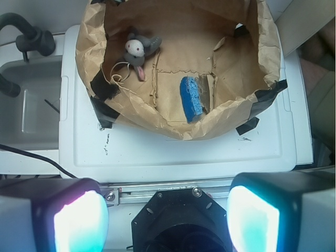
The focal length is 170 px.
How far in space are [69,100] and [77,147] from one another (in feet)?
0.283

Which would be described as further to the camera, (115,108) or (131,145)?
(131,145)

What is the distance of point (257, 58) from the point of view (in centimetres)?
20.0

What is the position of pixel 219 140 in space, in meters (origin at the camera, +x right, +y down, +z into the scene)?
(0.103, 0.020, 0.297)

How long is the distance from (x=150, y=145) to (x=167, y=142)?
0.030 m

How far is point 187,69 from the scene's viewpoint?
11.91 inches

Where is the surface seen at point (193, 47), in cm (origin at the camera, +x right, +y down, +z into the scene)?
(6.2, -14.5, 30.6)

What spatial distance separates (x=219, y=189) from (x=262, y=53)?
0.213 meters

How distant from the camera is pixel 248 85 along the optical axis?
280 mm

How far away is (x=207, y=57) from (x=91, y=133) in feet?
0.801

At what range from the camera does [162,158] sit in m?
0.295

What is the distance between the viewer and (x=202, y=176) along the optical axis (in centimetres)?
29.1

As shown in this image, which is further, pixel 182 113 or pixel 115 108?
pixel 182 113

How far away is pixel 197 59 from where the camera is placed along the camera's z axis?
30.4cm

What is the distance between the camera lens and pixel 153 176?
292 millimetres

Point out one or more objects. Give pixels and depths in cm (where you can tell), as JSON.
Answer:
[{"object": "metal rail", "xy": [142, 199]}, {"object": "white lid", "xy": [173, 152], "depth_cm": 29.6}, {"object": "black hose", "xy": [23, 31]}, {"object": "gray tub", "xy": [26, 105]}]

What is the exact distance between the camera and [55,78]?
32.9 cm
